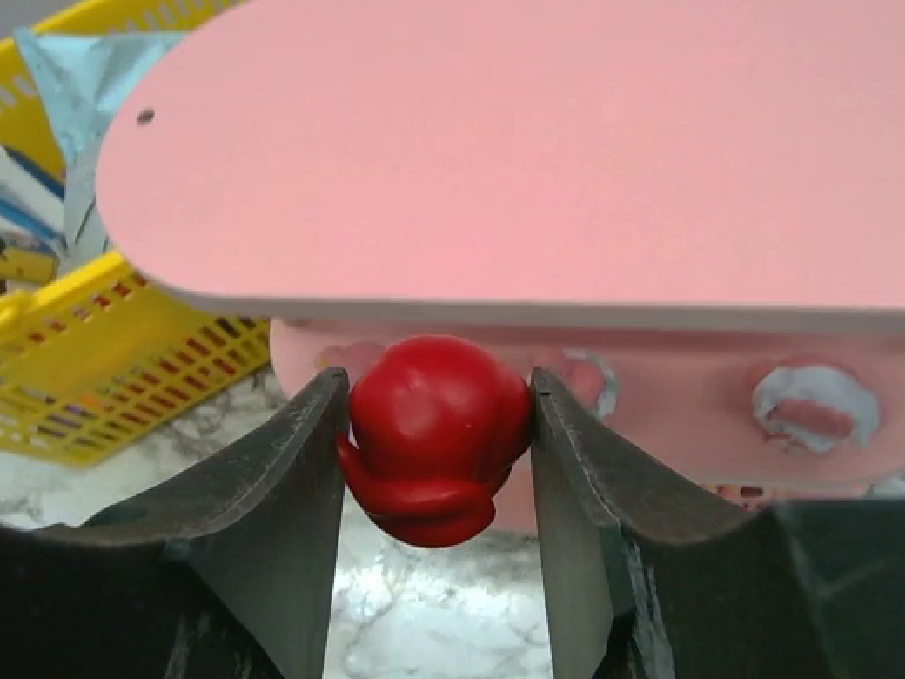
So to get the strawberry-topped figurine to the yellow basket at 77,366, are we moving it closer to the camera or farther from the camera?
farther
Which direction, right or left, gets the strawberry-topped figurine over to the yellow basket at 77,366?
left
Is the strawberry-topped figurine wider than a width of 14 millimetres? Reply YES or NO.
YES
